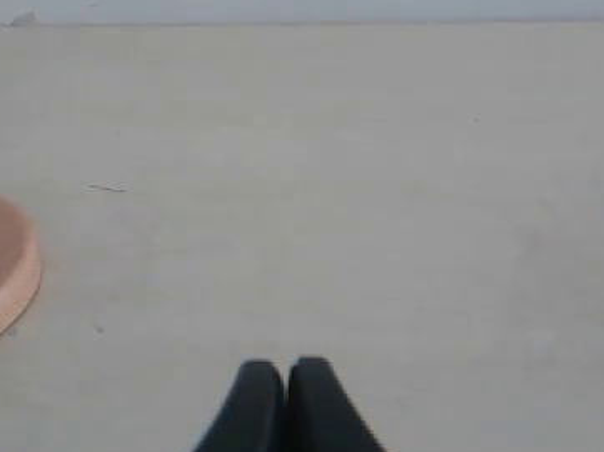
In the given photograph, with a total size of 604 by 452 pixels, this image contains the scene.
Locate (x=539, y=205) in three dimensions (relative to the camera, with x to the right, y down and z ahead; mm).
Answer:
(134, -11, 466)

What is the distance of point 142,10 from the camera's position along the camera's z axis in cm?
66.9

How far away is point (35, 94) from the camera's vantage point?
579mm

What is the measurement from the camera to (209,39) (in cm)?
65.6

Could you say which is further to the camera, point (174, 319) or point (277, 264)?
point (277, 264)

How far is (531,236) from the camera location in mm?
443

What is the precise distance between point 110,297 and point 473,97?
0.298 metres

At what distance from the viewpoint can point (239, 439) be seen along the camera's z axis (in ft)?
0.302

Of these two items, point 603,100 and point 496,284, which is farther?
point 603,100

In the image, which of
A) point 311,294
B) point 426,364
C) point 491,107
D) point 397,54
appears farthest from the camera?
point 397,54

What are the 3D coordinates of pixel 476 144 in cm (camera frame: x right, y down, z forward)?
(11.0, -5.2, 52.0)

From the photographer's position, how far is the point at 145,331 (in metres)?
0.385

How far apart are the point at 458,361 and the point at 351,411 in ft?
0.916

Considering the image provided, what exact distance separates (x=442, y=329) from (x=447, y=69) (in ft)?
0.921

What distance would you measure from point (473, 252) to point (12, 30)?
442 mm

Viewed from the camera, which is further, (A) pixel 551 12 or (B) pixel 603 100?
(A) pixel 551 12

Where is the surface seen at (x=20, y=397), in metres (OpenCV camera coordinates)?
(-0.120, 0.073, 0.354)

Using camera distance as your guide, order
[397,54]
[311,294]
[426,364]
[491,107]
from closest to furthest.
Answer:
[426,364]
[311,294]
[491,107]
[397,54]

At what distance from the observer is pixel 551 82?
0.590 m

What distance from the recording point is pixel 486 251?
43.3 cm

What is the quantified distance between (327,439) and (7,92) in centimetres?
54.6

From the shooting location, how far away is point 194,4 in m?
0.665

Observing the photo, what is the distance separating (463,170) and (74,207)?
0.229 m
